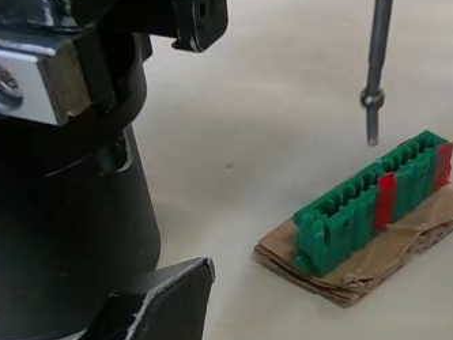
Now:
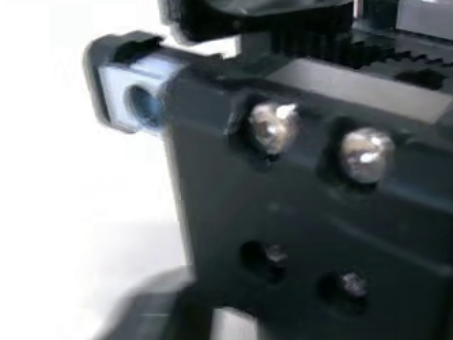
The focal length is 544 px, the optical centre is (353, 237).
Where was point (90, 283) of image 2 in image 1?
out of view
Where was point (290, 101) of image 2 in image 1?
out of view
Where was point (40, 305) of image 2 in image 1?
out of view
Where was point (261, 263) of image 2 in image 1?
out of view
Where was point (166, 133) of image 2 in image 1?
out of view
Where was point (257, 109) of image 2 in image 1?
out of view
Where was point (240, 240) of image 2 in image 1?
out of view
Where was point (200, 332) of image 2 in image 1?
on the gripper
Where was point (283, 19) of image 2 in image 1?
out of view
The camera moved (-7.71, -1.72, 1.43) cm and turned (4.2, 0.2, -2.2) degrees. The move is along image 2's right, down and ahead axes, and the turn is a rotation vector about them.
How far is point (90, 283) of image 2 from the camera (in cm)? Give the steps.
In image 1: out of view, so can't triangulate
Depth by eye ~ 11.7 cm
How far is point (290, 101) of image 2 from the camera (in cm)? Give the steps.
In image 1: out of view, so can't triangulate
Depth by eye ~ 5.3 cm
